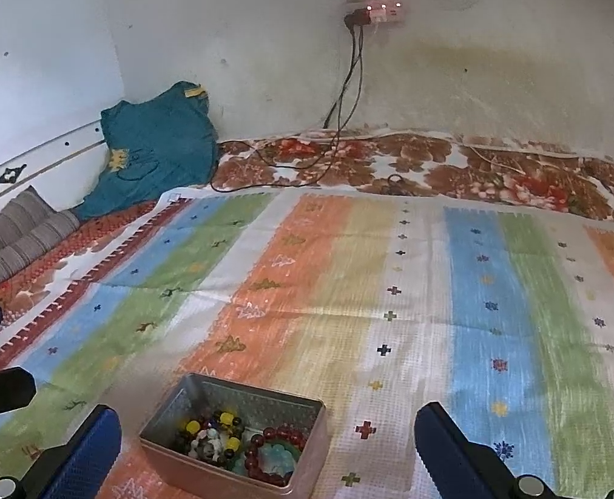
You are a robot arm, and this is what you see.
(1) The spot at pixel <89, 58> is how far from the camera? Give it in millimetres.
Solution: 1109 mm.
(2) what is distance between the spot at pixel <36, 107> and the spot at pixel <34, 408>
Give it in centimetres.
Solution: I'd say 106.0 cm.
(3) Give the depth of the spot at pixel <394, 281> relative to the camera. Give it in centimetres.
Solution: The spot at pixel <394, 281> sits about 54.2 cm away.
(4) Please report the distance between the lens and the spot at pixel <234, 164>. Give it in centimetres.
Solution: Depth: 108.8 cm.
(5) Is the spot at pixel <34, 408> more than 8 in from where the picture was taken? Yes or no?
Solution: Yes.
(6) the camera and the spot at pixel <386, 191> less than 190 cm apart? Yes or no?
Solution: Yes.
